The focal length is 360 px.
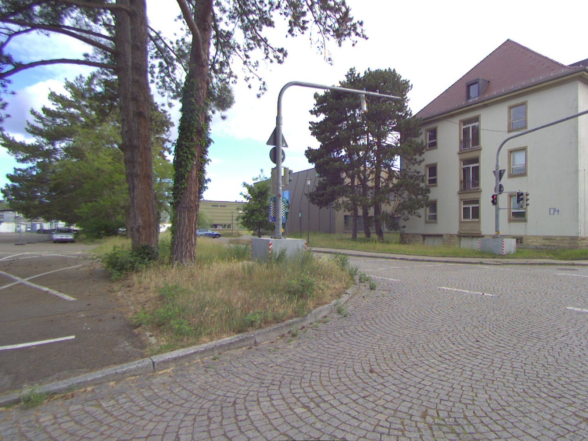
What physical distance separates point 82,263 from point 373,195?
78.3 feet

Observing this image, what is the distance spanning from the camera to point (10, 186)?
38949 mm

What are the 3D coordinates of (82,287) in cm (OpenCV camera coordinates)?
(-449, 138, 802)

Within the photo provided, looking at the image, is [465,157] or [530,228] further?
[465,157]

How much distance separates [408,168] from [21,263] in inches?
1313

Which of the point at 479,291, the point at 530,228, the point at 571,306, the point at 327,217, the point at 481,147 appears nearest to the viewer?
the point at 571,306

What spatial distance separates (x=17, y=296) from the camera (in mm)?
7230

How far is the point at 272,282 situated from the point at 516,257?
16.0 meters

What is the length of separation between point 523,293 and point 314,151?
91.5 feet

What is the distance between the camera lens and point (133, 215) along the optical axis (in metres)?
10.6

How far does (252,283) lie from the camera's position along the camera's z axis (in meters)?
7.98

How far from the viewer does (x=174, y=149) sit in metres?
10.3

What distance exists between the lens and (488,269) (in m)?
12.5

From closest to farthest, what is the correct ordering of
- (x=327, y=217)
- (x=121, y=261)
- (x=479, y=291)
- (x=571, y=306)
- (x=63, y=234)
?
(x=571, y=306) → (x=479, y=291) → (x=121, y=261) → (x=63, y=234) → (x=327, y=217)

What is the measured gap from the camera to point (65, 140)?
1582 inches

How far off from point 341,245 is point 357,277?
15.6 metres

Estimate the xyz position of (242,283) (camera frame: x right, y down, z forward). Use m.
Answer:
(-1.13, 1.34, 8.11)

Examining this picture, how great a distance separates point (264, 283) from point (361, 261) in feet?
28.4

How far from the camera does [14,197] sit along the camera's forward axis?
137 ft

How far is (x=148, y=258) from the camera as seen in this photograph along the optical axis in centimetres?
910

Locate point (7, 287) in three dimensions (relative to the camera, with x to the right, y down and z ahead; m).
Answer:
(-6.13, 1.39, 8.16)

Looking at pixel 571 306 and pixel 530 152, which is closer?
pixel 571 306

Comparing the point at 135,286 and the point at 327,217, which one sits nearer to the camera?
the point at 135,286
